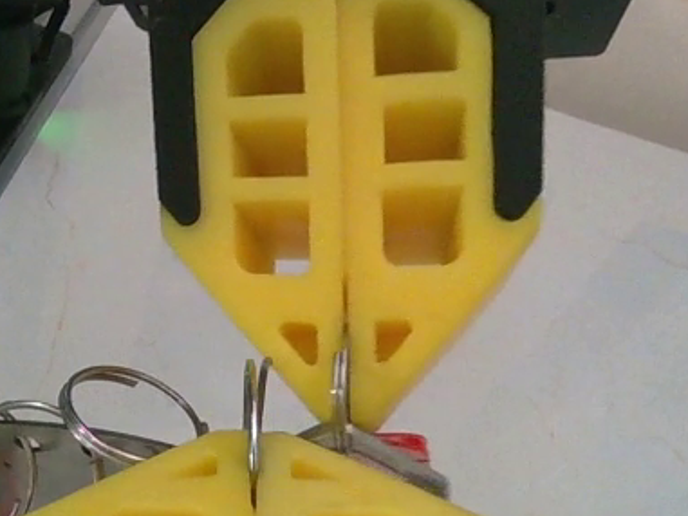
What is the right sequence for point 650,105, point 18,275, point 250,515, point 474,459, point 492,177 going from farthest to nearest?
point 650,105
point 474,459
point 18,275
point 492,177
point 250,515

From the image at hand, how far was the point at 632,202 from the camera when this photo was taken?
1.928ft

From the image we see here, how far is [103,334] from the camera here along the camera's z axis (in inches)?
12.20

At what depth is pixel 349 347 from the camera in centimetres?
9.5

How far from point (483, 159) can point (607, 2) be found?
6.0 cm

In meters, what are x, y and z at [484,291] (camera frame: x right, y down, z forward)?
(0.017, 0.004, 0.093)

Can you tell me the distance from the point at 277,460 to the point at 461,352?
315 mm

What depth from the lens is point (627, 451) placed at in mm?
381

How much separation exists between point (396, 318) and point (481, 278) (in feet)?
0.039

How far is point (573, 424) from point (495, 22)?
1.071 ft

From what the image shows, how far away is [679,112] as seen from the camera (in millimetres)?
754

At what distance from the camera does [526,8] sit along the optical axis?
89 mm

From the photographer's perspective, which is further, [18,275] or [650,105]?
[650,105]

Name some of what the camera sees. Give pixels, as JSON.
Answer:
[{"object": "red key", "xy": [416, 446]}]

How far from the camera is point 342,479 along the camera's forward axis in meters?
0.079

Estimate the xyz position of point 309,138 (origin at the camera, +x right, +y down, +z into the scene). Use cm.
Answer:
(-0.5, -1.6, 9.1)

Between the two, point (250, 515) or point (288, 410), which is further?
point (288, 410)

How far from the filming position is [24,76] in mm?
376
